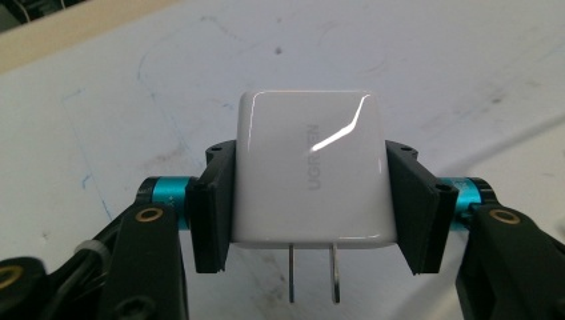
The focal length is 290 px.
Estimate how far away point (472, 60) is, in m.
0.228
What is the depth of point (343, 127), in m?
0.105
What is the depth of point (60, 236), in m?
0.167
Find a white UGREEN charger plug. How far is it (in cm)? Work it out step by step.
Position in the image: (312, 200)
Edge pixels: (235, 196), (391, 196)
Size in the image = 391 − 235 = 156 px
Physical size ≈ 5.1 cm
Distance = focal length × physical size ÷ size in the image = 290 × 5.1 ÷ 156 = 9.5 cm
